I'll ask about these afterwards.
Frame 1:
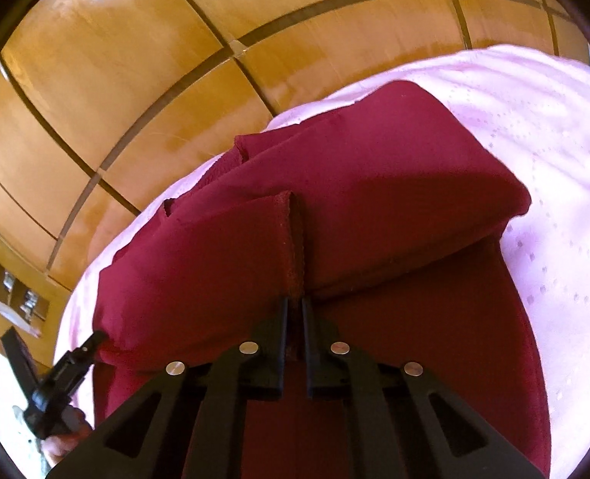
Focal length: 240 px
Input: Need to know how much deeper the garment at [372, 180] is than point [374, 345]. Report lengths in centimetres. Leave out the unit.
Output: 3.0
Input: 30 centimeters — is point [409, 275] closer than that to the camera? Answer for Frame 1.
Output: Yes.
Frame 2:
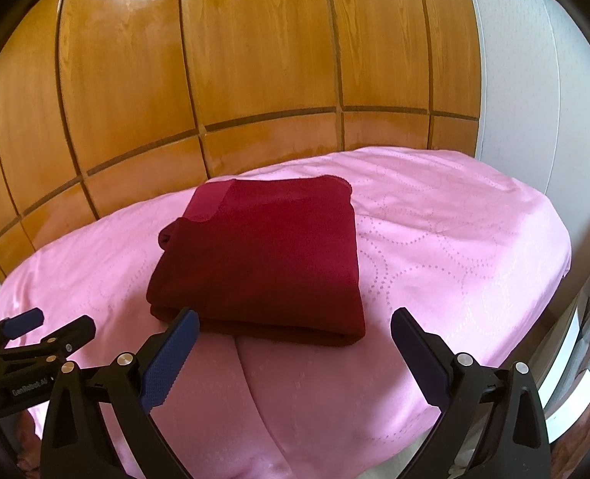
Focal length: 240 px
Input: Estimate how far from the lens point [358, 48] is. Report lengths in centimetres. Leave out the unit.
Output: 50.5
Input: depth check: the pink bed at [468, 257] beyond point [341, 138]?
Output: No.
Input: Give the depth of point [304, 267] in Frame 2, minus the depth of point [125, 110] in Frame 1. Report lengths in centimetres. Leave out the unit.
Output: -6.6
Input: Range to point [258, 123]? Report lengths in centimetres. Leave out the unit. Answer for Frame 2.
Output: 57.9
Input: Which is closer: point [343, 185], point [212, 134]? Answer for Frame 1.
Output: point [343, 185]
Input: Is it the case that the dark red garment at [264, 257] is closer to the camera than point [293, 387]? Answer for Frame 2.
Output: No.
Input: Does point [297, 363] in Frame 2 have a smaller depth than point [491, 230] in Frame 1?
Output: No.
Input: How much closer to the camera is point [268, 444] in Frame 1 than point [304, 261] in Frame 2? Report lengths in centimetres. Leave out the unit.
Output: 15.1
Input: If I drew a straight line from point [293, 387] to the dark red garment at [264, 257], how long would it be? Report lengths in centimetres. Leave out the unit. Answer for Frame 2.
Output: 13.5
